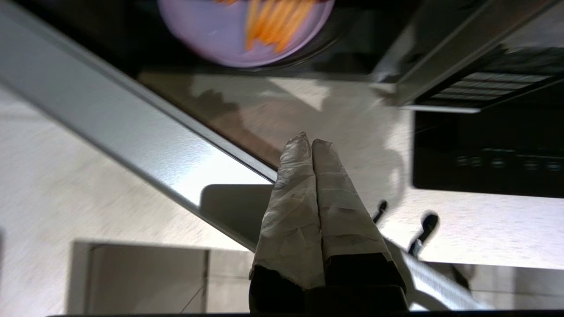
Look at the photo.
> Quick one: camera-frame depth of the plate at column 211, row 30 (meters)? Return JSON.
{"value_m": 0.351}
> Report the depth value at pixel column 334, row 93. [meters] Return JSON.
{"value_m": 0.415}
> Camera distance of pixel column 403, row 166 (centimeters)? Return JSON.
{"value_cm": 40.6}
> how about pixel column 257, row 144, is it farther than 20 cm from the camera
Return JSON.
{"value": true}
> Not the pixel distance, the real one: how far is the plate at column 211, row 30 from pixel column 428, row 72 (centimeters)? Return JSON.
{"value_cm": 25.3}
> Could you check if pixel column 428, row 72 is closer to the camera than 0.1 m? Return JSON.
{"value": false}
